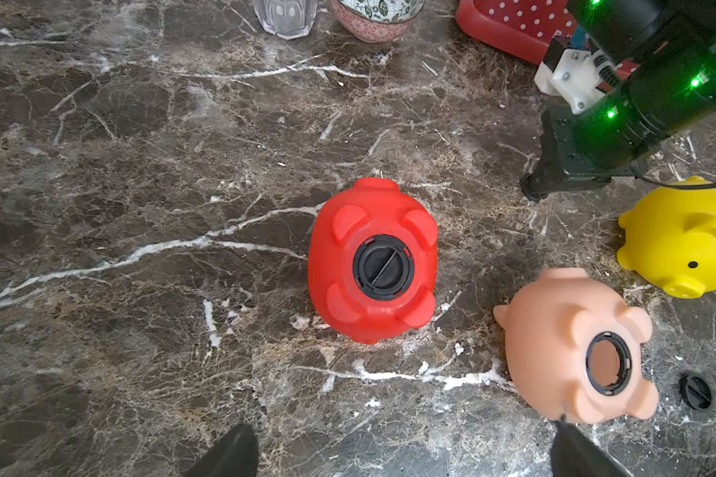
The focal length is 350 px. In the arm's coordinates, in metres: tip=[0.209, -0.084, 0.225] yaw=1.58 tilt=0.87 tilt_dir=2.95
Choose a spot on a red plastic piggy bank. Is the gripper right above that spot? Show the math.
Red plastic piggy bank: at (371, 262)
Spot straight below the gripper: (343, 410)
Error right in the image ≈ 0.008 m
Error up in the image ≈ 0.093 m
Image right, in the arm's axes = (cos(yaw), sin(yaw)) = (cos(1.58), sin(1.58)) = (-0.009, 1.000)
Image up, in the arm's axes = (-sin(yaw), cos(yaw)) = (-1.000, -0.009)
Move = error right * image right + error up * image up = 0.008 * (-0.009, 1.000) + 0.093 * (-1.000, -0.009) = (-0.093, 0.007) m
New position = tip + move = (0.209, -0.084) + (-0.093, 0.007) = (0.116, -0.077) m
Distance to move = sqrt((-0.093)^2 + 0.007^2) = 0.093 m
Lined up (within 0.02 m)? 0.093 >= 0.02, so no
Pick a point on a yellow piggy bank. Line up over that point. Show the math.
Yellow piggy bank: at (690, 249)
Spot straight below the gripper: (343, 410)
Error right in the image ≈ 0.319 m
Error up in the image ≈ 0.132 m
Image right, in the arm's axes = (cos(yaw), sin(yaw)) = (cos(1.58), sin(1.58)) = (-0.009, 1.000)
Image up, in the arm's axes = (-sin(yaw), cos(yaw)) = (-1.000, -0.009)
Move = error right * image right + error up * image up = 0.319 * (-0.009, 1.000) + 0.132 * (-1.000, -0.009) = (-0.135, 0.318) m
New position = tip + move = (0.209, -0.084) + (-0.135, 0.318) = (0.074, 0.234) m
Distance to move = sqrt((-0.135)^2 + 0.318^2) = 0.345 m
Lined up already (within 0.02 m)? 0.345 >= 0.02, so no
